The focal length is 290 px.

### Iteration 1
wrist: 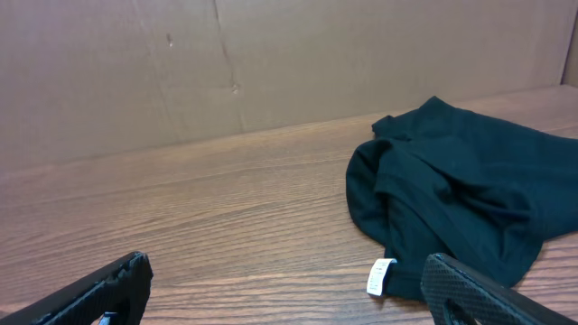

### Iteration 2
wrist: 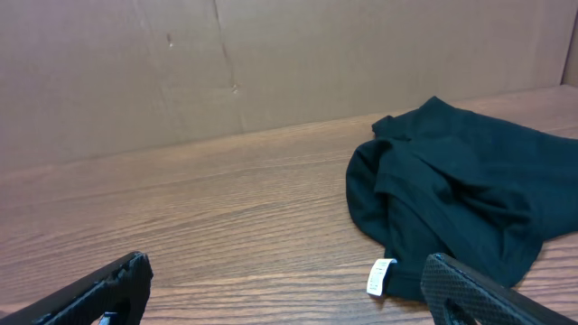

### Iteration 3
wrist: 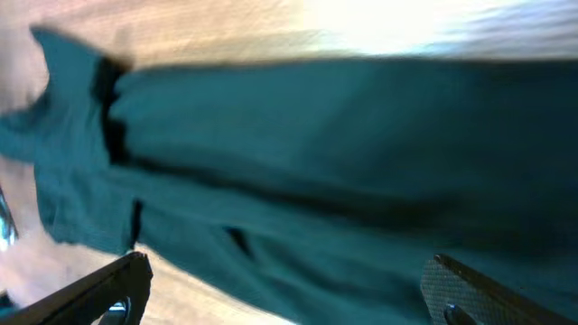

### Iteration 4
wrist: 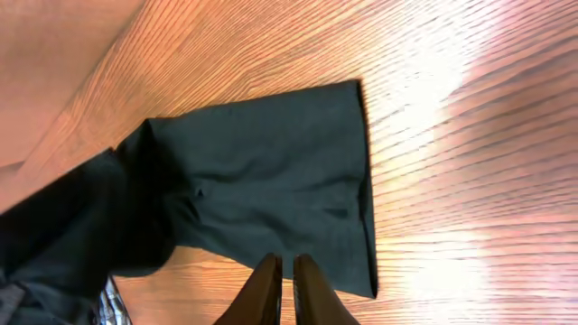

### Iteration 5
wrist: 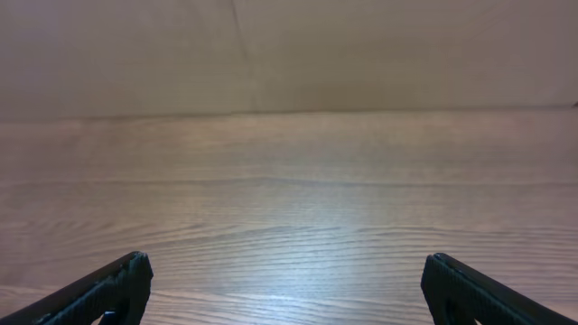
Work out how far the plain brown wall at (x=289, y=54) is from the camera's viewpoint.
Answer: about 20.1 in
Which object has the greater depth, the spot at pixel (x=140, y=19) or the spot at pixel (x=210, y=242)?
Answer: the spot at pixel (x=210, y=242)
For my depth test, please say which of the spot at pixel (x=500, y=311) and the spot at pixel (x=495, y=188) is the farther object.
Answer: the spot at pixel (x=495, y=188)
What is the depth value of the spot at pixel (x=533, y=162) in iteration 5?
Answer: about 20.5 in
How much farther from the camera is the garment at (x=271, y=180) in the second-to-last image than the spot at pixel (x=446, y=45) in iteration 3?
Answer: 8.0 in
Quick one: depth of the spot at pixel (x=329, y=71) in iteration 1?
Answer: about 22.9 in
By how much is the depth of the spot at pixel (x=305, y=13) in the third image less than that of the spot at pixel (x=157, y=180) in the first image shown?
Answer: 13.9 in
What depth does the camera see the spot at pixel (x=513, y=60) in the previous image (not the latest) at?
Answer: about 8.2 in
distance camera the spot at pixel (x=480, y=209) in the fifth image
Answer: about 19.6 in
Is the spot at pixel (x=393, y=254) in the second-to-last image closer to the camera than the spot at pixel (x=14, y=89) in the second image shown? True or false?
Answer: true
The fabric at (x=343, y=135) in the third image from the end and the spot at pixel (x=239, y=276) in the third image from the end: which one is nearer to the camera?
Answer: the fabric at (x=343, y=135) in the third image from the end
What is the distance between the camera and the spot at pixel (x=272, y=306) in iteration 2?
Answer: about 10.8 in
